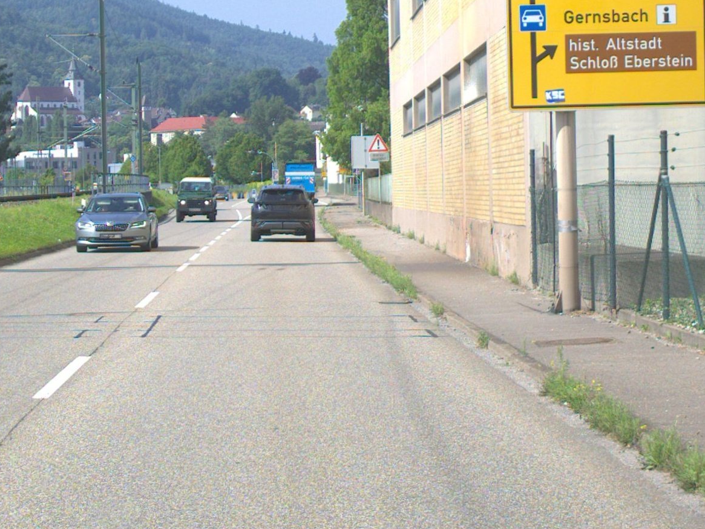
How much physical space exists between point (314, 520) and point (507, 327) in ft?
41.4

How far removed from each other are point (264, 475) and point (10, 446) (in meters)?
2.01

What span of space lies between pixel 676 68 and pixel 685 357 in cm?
606

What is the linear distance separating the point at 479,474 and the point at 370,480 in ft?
2.29

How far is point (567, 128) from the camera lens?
93.1 ft

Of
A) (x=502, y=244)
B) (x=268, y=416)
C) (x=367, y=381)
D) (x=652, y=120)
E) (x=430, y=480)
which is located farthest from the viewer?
(x=502, y=244)

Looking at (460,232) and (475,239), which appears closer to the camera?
(475,239)

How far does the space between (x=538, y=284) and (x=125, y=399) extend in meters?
14.9

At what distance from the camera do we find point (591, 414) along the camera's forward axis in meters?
14.1

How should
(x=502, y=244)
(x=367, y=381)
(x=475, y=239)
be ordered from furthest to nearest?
(x=475, y=239)
(x=502, y=244)
(x=367, y=381)

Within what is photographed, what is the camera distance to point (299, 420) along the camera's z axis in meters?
14.2

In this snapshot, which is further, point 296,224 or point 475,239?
point 296,224

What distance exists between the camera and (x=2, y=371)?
17966 millimetres

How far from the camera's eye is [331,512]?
10.3 metres

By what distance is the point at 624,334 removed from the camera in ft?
68.0

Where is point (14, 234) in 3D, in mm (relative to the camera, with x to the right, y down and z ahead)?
(-7835, -681, 47852)

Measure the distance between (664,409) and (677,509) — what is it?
364cm

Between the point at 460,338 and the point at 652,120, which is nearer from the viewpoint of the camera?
the point at 460,338

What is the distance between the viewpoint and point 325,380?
17.2 meters

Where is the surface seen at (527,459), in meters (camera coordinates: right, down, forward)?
(1.02, 1.14, 12.26)

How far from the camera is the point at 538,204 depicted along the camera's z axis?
29.6m

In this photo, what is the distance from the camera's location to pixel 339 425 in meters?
13.9

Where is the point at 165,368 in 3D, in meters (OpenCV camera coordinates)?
(-1.64, 0.90, 18.10)
